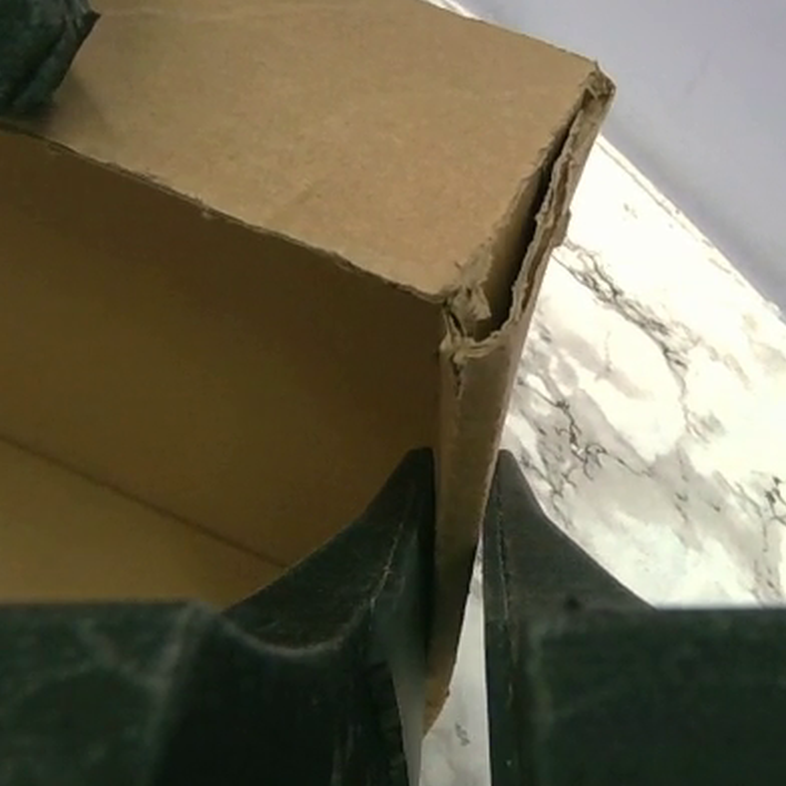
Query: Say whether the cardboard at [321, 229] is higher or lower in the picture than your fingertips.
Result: higher
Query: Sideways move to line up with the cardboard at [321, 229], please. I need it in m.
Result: left by 0.012 m
